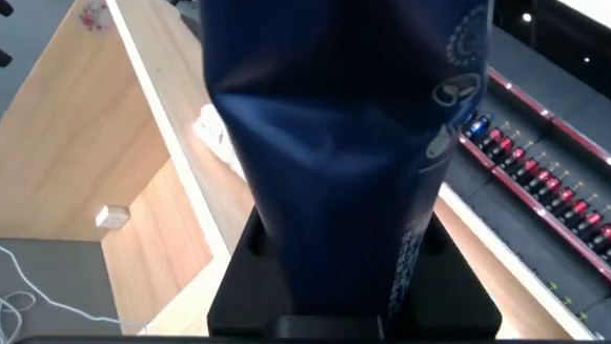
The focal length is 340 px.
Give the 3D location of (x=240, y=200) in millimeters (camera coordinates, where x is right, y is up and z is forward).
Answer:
(-83, -36, 444)

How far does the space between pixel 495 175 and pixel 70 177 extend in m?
2.18

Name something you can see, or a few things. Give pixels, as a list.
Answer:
- blue bottle [335,123]

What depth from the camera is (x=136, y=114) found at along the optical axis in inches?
44.51

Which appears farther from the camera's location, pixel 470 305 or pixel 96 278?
pixel 96 278

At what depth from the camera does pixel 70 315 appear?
1.18 metres

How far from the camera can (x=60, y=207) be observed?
1238 millimetres

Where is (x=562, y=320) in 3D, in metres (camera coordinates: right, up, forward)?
(0.411, -0.238, 0.556)

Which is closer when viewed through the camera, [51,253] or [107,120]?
[107,120]

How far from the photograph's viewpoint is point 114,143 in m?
1.17

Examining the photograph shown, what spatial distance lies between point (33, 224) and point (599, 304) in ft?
8.43

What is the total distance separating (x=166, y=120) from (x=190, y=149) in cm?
5.6

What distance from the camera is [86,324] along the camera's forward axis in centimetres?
118.4

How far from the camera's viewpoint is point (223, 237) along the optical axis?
36.7 cm

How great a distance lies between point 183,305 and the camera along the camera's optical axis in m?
0.38

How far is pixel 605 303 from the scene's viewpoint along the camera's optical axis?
5.780 ft

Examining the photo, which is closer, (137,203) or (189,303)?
(189,303)

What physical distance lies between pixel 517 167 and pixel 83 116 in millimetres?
2231
